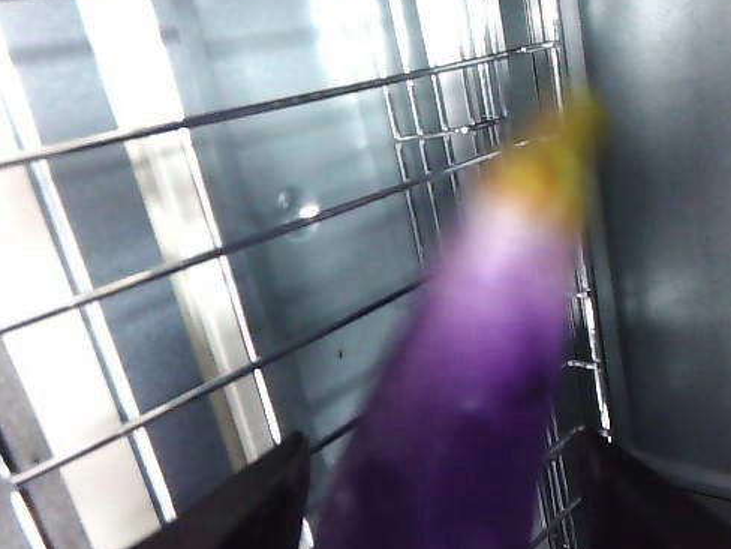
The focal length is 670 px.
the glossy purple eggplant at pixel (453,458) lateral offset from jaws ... Right by 1 mm
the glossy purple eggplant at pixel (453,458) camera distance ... 122 mm
